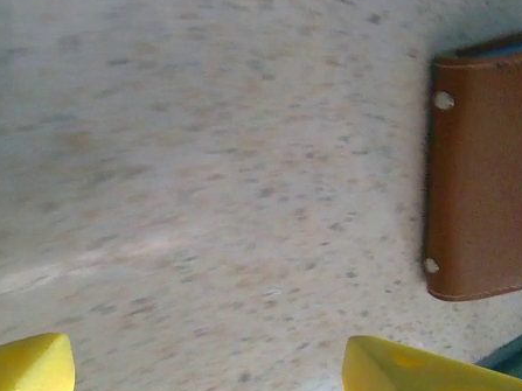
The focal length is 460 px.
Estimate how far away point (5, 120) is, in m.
0.109
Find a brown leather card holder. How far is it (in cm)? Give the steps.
Position in the image: (500, 194)
Edge pixels: (499, 39), (499, 293)
Span in the image = 293 - 39 = 254 px
Actual span ≈ 11.0 cm
Distance = focal length · actual span / span in the image = 460 · 11.0 / 254 = 19.9 cm
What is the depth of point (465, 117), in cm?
16.9
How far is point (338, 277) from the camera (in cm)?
18.2
